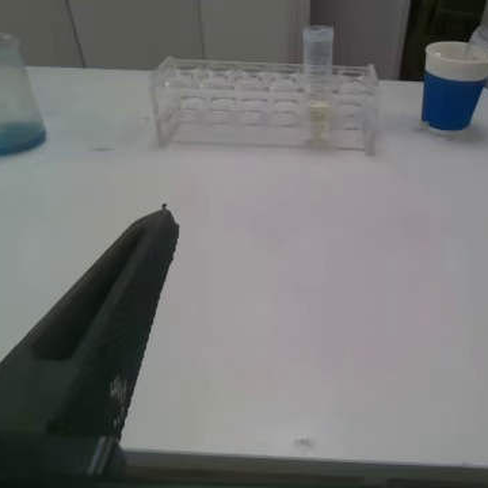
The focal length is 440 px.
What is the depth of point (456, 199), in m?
0.422
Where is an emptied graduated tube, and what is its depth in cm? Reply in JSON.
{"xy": [317, 33], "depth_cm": 43.0}
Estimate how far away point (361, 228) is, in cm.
38.1
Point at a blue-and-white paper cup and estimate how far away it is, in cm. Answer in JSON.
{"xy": [456, 75], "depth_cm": 47.7}
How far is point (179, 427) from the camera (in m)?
0.238
